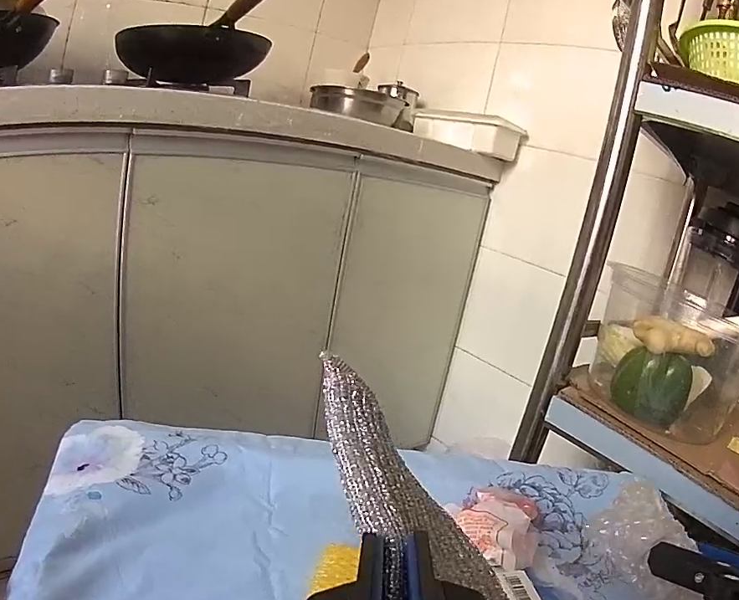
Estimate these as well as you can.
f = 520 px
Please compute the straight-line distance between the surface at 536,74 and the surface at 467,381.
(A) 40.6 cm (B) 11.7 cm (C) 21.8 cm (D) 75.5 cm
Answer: D
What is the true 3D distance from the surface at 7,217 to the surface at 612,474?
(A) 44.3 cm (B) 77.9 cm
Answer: B
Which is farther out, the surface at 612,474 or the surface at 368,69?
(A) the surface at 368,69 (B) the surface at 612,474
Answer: A
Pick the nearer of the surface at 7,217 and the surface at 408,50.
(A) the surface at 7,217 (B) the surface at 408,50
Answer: A
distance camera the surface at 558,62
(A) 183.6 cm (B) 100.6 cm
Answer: B
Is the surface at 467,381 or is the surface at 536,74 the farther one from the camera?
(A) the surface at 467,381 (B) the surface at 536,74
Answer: A
